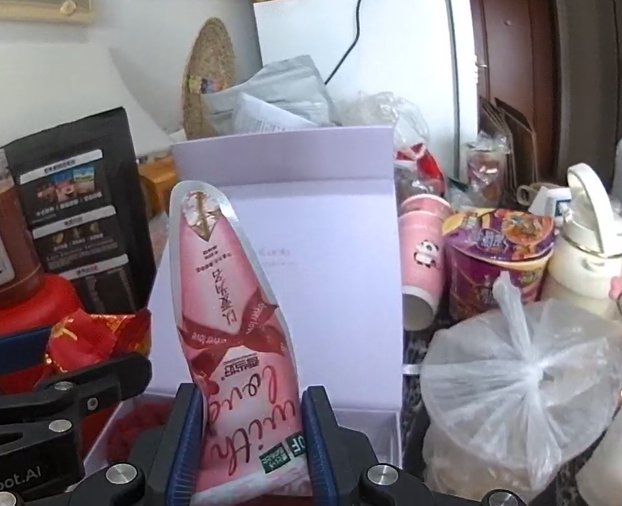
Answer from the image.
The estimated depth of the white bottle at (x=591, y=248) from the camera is 0.333 metres.
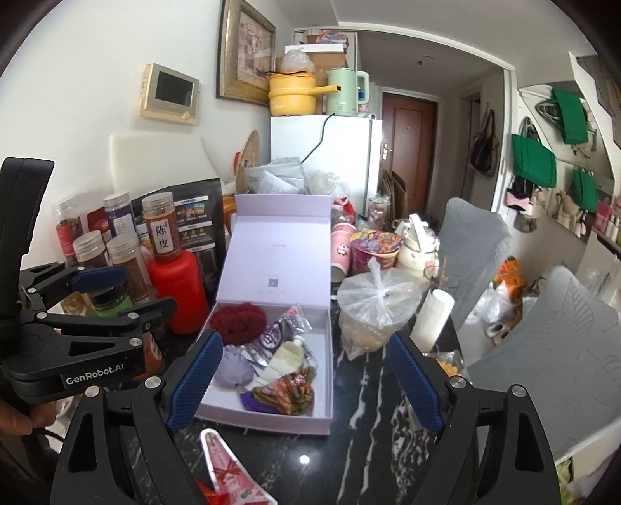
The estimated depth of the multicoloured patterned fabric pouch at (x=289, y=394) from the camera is 0.297 metres.
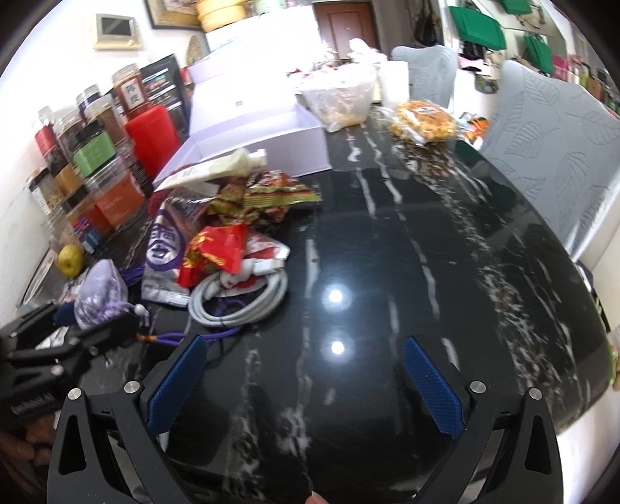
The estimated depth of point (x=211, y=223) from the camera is 0.200 metres.
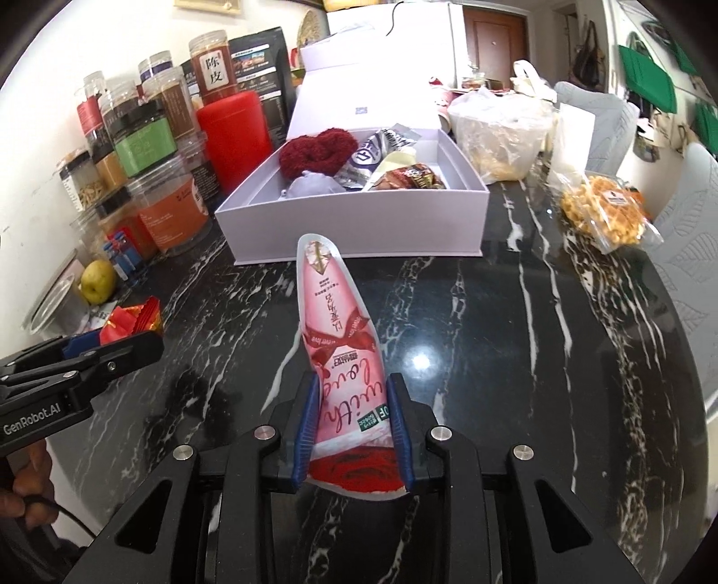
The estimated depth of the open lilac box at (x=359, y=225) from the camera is 0.202 metres.
